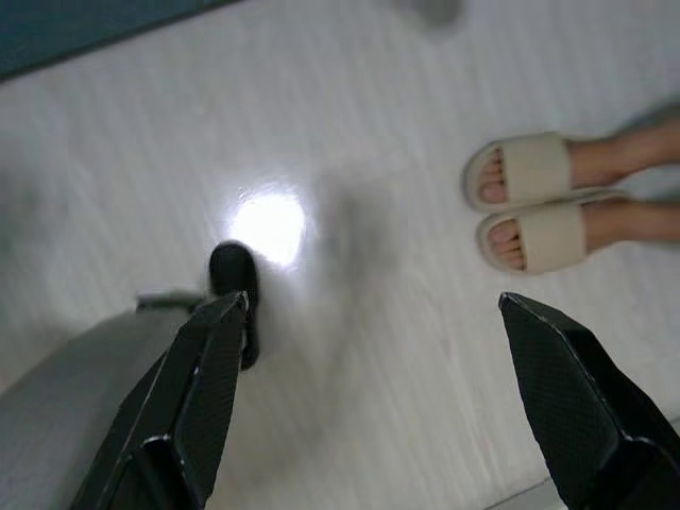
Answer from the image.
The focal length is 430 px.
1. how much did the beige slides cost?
Can't tell the price of the slides from a photo.
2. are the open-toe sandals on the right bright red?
No, they're beige.
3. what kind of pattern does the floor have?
faint streaky lines, like wood grain
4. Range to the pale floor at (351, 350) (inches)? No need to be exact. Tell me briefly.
I'd estimate 27 inches.
